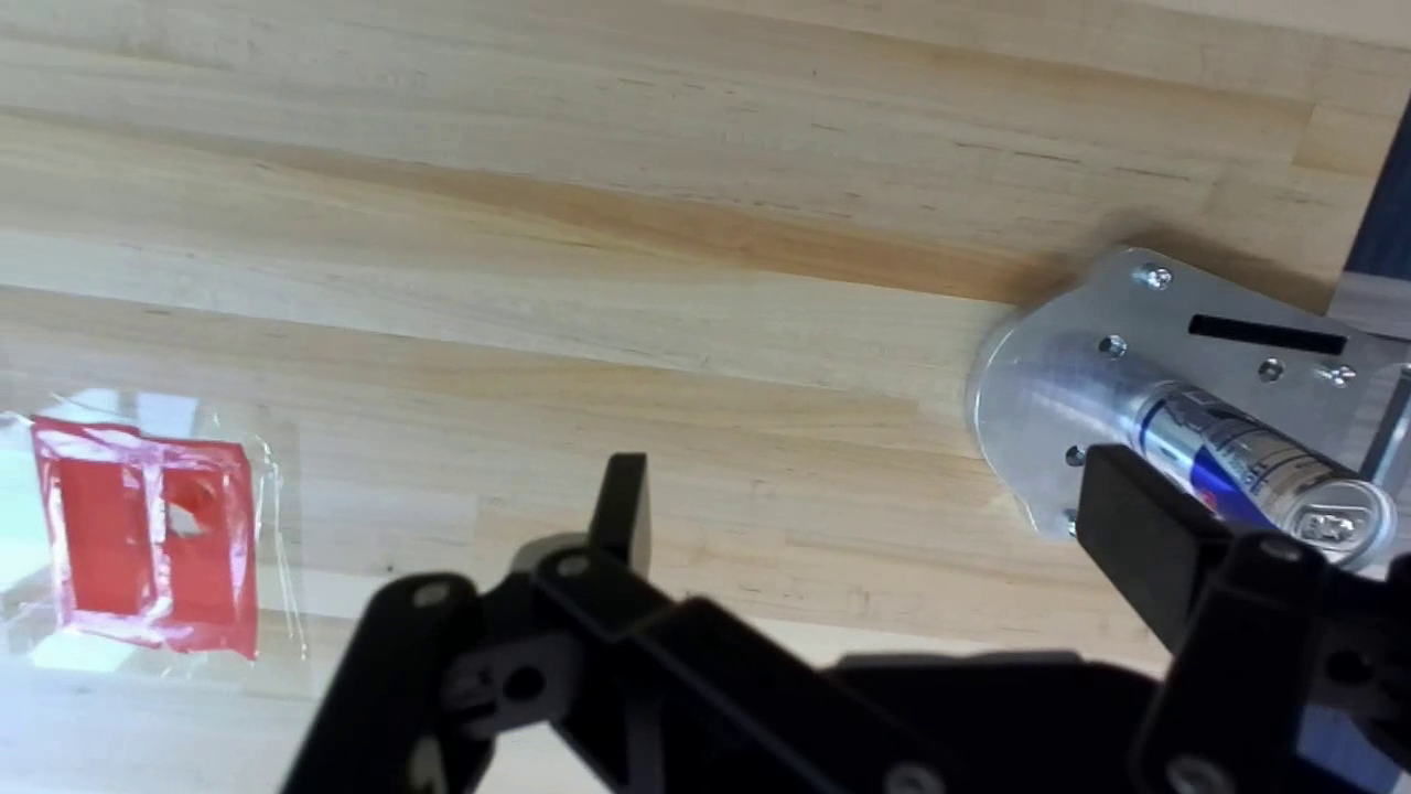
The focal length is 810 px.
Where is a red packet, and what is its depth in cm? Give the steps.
Location: (149, 497)
Edges: (48, 528), (253, 547)
Size in the image = sqrt((253 - 48)^2 + (547 - 528)^2) = 206 px
Actual size ≈ 12.5 cm
Distance from the camera = focal length * actual size / size in the image = 810 * 12.5 / 206 = 49.2 cm
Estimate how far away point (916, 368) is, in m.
0.48
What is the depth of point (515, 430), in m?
0.49
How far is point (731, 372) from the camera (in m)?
0.48
